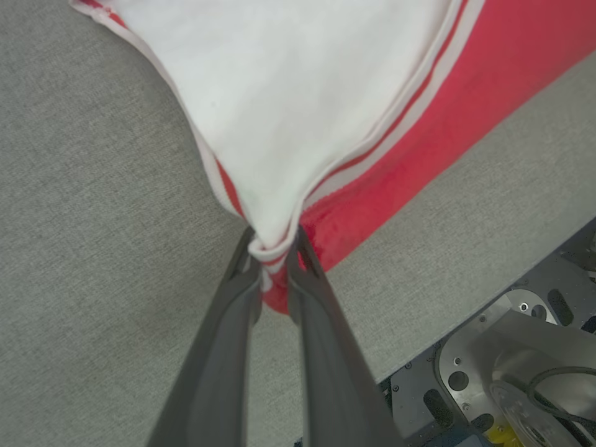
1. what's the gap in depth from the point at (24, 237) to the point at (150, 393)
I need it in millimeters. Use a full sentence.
Along the optical axis, the point at (150, 393) lies beyond the point at (24, 237) by 24 mm.
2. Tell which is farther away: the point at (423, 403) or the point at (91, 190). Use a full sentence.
Between the point at (423, 403) and the point at (91, 190), the one lying at greater depth is the point at (423, 403).
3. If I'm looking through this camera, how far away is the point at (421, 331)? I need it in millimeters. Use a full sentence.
In this image, the depth of the point at (421, 331) is roughly 193 mm.
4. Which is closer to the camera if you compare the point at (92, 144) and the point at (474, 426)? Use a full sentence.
The point at (92, 144) and the point at (474, 426) differ in depth, and the closer of them is the point at (92, 144).
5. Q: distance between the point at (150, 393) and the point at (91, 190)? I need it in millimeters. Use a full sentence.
Between the point at (150, 393) and the point at (91, 190), the distance is 110 mm.
